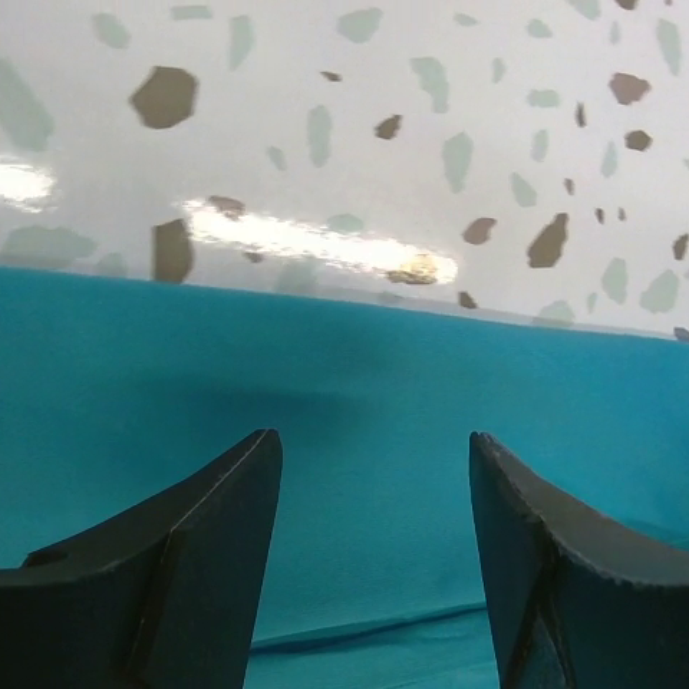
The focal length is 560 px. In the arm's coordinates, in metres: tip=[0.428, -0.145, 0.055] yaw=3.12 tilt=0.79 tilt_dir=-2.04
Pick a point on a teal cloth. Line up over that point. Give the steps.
Teal cloth: at (86, 391)
Spot straight below the gripper: (330, 407)
Offset right in the picture ≈ -0.069 m
Offset up in the picture ≈ 0.012 m
Picture right, in the arm's axes = (cos(yaw), sin(yaw)) = (cos(3.12), sin(3.12)) = (-1.000, 0.022)
Picture up, in the arm's axes = (-sin(yaw), cos(yaw)) = (-0.022, -1.000)
Move = offset right × picture right + offset up × picture up = -0.069 × (-1.000, 0.022) + 0.012 × (-0.022, -1.000) = (0.069, -0.014) m
Goal = tip + move = (0.428, -0.145) + (0.069, -0.014) = (0.497, -0.159) m
Length of the move = √(0.069² + (-0.014)²) = 0.070 m
Lined up before moving (within 0.02 m)? 0.070 ≥ 0.02, so no
